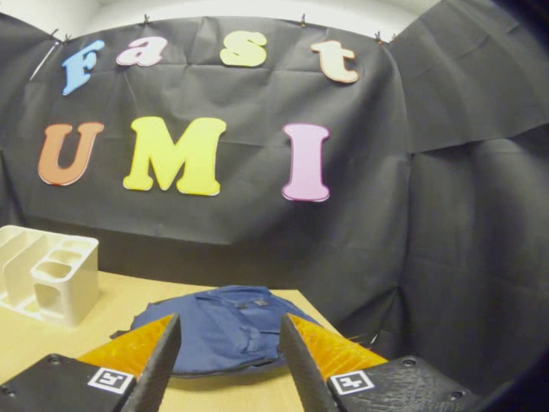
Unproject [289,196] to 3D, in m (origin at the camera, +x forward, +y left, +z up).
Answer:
(0.829, -0.050, 0.039)

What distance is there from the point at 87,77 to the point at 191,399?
4.220 ft

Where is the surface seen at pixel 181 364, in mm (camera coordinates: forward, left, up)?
(280, 126, -263)

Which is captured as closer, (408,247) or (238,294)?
(238,294)

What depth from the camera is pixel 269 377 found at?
0.340 metres

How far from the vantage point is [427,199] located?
78.6 cm

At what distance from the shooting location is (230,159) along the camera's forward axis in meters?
0.836

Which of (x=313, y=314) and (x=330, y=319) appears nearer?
(x=313, y=314)

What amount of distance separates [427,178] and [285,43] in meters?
0.851

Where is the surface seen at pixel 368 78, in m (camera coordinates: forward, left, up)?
(0.883, -0.421, 0.610)

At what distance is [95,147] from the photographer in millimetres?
745

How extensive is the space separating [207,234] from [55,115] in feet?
2.939

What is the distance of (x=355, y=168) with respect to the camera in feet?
2.882

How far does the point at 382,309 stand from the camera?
85.6cm

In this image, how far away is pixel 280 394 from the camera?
11.53 inches

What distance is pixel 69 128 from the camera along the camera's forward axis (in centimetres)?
71.4

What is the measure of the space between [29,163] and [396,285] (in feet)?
5.285

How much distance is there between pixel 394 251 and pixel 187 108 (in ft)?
3.192

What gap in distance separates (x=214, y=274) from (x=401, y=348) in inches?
31.70

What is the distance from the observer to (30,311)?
11.70 inches

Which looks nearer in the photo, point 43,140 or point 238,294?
point 238,294
